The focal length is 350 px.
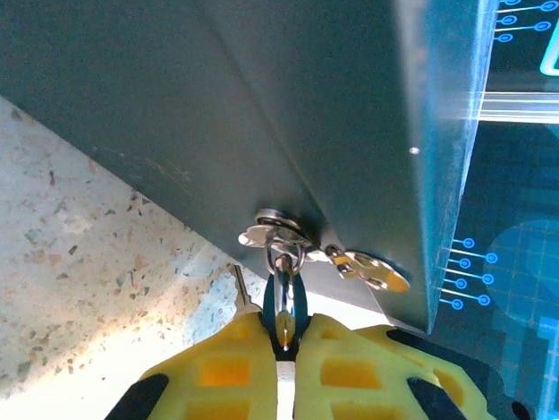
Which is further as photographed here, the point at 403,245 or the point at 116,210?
the point at 116,210

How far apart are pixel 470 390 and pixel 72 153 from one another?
12.9 centimetres

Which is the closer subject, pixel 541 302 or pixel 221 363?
pixel 221 363

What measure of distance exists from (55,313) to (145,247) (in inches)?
1.08

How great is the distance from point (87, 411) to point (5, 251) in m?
0.051

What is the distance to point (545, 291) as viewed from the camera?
559 mm

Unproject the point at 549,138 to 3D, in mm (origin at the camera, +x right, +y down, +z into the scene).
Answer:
(468, -124, 593)

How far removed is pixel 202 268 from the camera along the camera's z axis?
12.4 cm

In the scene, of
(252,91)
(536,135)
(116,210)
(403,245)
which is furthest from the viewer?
(536,135)

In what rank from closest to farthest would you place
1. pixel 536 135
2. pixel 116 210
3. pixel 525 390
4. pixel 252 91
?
pixel 252 91
pixel 116 210
pixel 525 390
pixel 536 135

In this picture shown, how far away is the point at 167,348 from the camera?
0.376 feet

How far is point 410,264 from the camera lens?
7.3 centimetres

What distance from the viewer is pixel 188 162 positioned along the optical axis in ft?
0.210

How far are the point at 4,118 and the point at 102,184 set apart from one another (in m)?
0.024

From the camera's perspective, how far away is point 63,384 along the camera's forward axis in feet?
0.278

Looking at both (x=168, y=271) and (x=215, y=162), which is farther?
(x=168, y=271)

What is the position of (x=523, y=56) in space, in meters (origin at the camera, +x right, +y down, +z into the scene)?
(0.363, -0.228, 0.509)

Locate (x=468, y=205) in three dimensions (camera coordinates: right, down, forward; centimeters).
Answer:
(34.6, -0.8, 63.3)

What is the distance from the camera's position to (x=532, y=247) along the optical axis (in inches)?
22.74

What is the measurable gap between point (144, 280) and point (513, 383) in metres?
0.671

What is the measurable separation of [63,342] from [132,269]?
2.3 centimetres

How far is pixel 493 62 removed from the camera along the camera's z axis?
0.536 meters

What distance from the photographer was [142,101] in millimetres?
50
